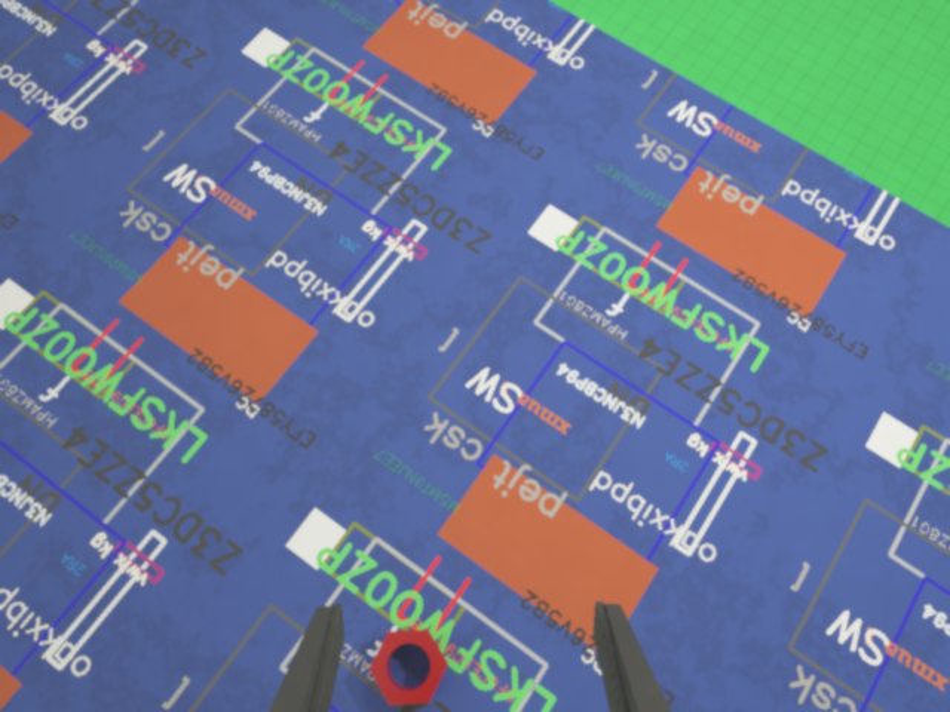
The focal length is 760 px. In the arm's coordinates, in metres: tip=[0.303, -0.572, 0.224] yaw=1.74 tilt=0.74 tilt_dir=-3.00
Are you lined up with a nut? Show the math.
Nut: at (385, 675)
Where the gripper would land if lowered straight down: (456, 620)
Error right in the picture ≈ -0.033 m
Error up in the picture ≈ -0.024 m
Picture right, in the arm's axes = (cos(yaw), sin(yaw)) = (cos(1.74), sin(1.74)) = (-0.168, 0.986)
Picture up, in the arm's axes = (-sin(yaw), cos(yaw)) = (-0.986, -0.168)
Move = error right * picture right + error up * picture up = -0.033 * (-0.168, 0.986) + (-0.024) * (-0.986, -0.168) = (0.029, -0.029) m
Goal = tip + move = (0.303, -0.572) + (0.029, -0.029) = (0.332, -0.601) m
Length of the move = sqrt(0.029^2 + (-0.029)^2) = 0.041 m
Lined up (within 0.02 m)? 0.041 >= 0.02, so no
